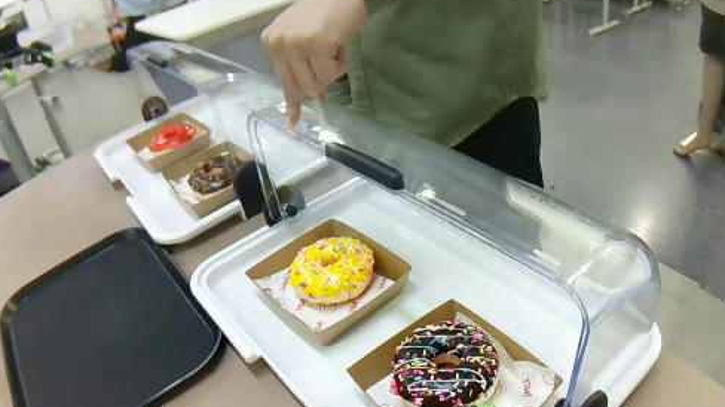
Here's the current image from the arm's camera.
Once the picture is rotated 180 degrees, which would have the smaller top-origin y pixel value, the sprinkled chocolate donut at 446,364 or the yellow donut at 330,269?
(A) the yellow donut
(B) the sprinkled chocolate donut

(B)

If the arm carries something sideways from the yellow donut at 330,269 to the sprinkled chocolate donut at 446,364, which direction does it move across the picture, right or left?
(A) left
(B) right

(B)

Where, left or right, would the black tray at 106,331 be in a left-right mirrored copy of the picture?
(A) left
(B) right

(B)

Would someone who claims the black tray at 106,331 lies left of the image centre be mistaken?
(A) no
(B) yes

(A)

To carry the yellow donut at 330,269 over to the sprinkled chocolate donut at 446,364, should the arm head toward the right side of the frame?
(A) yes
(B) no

(A)

